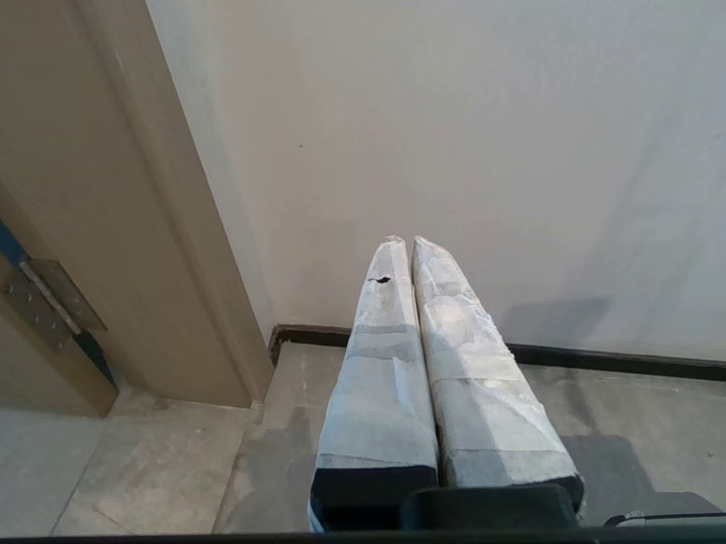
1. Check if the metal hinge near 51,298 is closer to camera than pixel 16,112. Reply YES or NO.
NO
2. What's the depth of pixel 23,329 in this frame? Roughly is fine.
70 cm
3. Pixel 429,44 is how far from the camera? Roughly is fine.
53 cm
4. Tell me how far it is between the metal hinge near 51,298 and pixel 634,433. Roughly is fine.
95 cm
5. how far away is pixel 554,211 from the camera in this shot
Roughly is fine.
67 cm
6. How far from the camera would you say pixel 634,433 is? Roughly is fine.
81 cm
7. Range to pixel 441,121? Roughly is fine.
60 cm
